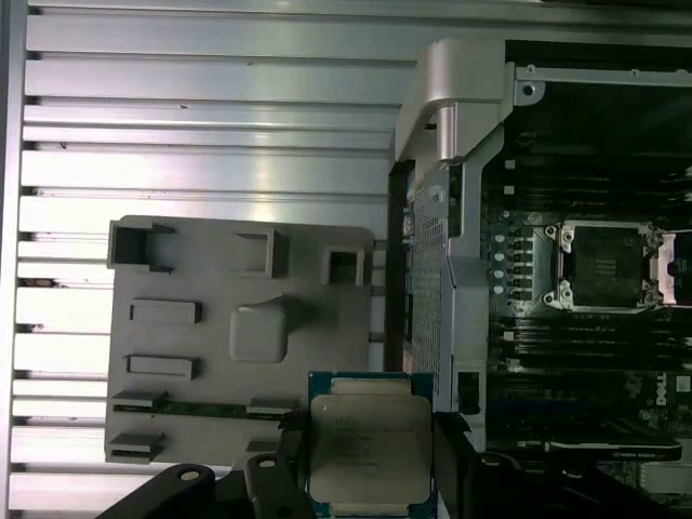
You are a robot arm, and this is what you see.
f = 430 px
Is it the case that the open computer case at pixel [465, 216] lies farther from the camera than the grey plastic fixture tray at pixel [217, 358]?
no
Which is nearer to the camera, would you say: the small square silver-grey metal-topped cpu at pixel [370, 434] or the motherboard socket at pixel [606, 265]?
the small square silver-grey metal-topped cpu
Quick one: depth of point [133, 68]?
about 37.0 cm
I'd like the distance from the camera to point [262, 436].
about 35.9 cm
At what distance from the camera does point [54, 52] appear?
about 37.2 cm
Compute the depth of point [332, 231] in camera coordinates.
about 36.4 cm
